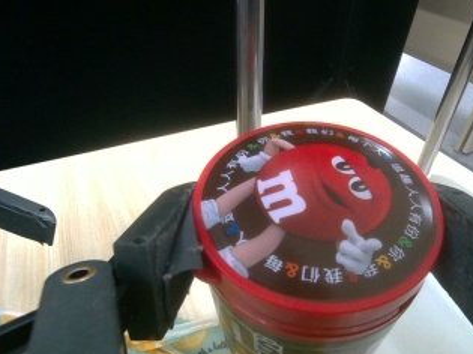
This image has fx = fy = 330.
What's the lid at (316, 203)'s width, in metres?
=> 0.059 m.
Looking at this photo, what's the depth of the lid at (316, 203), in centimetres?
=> 7.9 cm.
